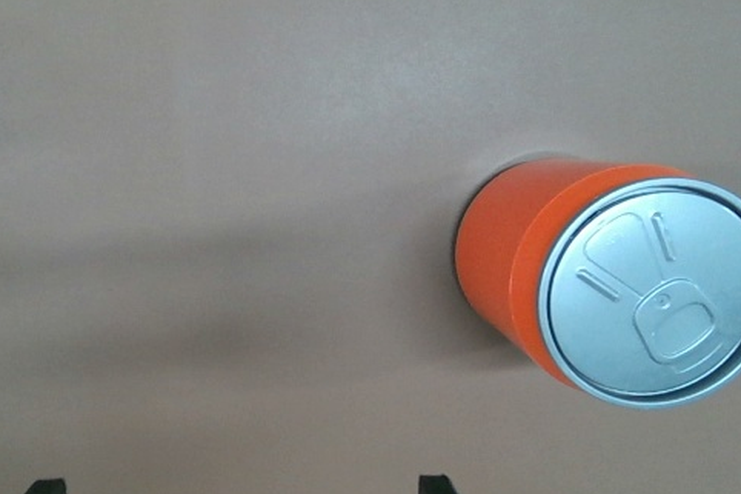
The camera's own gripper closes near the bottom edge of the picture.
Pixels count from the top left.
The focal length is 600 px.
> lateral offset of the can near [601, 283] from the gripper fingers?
Should be 23.1 cm right.
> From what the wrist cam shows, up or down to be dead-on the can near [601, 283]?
Go up to aim at the can near [601, 283].
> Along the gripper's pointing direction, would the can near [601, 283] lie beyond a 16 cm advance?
yes
